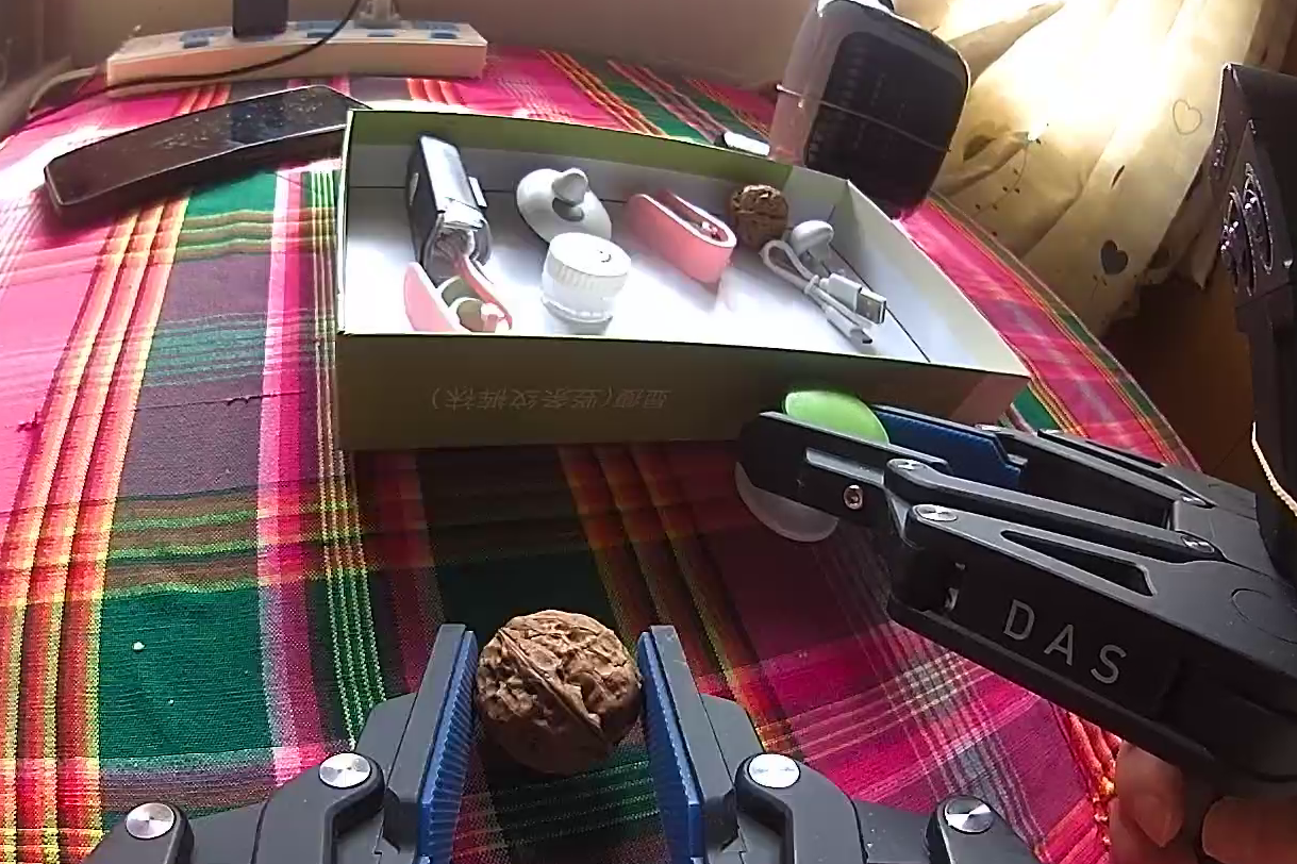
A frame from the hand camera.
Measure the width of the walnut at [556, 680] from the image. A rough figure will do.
3 centimeters.
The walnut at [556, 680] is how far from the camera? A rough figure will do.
10 centimeters.
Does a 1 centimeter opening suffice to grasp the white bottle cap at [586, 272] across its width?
No.
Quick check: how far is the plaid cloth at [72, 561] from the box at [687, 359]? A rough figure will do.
15 centimeters.
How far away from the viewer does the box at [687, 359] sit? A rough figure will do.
15 centimeters.
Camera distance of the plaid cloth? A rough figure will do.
12 centimeters.
